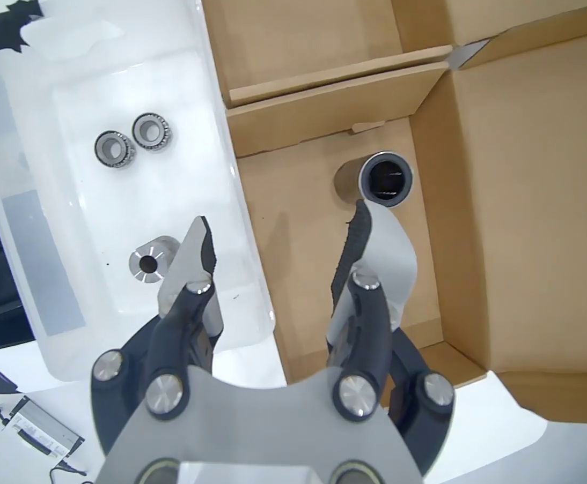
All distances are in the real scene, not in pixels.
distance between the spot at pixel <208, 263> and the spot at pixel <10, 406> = 134 centimeters.
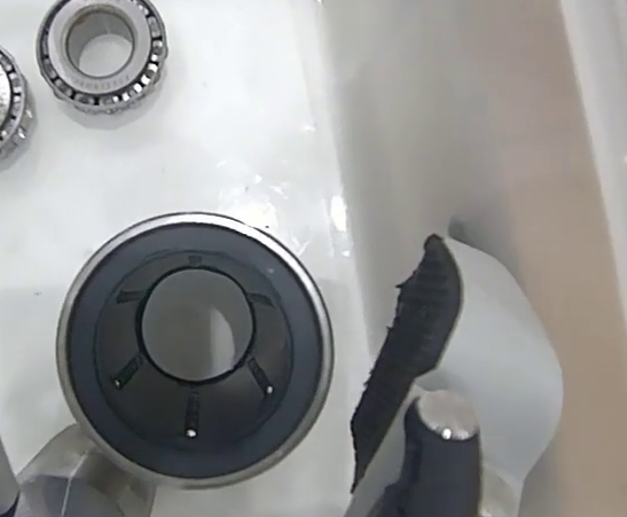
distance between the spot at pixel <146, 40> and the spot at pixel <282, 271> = 9 centimeters.
